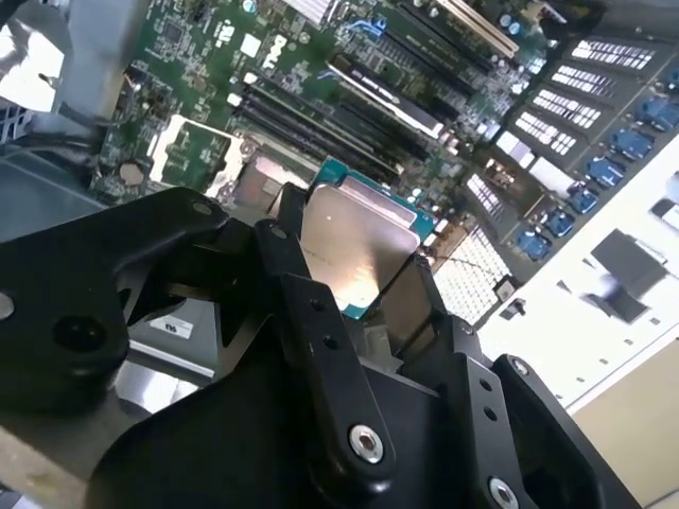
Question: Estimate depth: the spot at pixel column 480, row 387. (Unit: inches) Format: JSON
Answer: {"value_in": 3.5}

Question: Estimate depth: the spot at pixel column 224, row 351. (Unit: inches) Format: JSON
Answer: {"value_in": 3.9}

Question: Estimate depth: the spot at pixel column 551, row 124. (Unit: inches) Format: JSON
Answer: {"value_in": 11.9}

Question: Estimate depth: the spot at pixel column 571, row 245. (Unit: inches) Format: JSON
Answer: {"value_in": 9.8}

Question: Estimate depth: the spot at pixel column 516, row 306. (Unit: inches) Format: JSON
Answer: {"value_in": 10.6}

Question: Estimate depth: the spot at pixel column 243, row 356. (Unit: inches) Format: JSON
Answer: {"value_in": 3.5}

